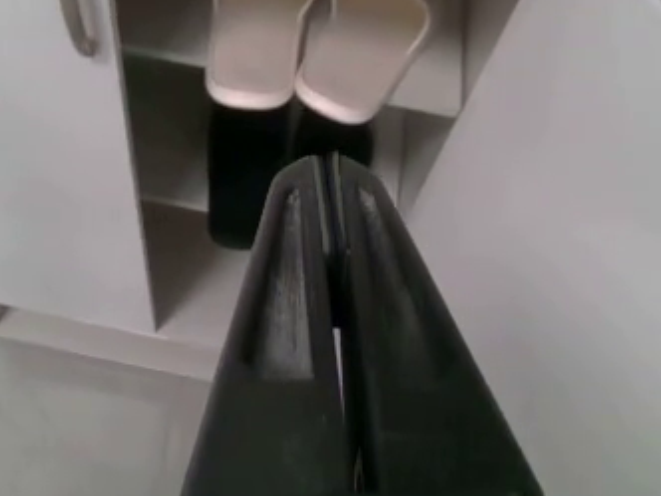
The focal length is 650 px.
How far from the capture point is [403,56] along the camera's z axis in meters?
0.548

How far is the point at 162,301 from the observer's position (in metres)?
0.948

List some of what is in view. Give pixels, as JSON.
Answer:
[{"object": "white slippers", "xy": [261, 36]}, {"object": "open door", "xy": [644, 255]}]

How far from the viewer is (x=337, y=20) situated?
560mm

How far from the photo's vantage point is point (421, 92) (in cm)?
57.1

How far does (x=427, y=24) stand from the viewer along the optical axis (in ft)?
1.789
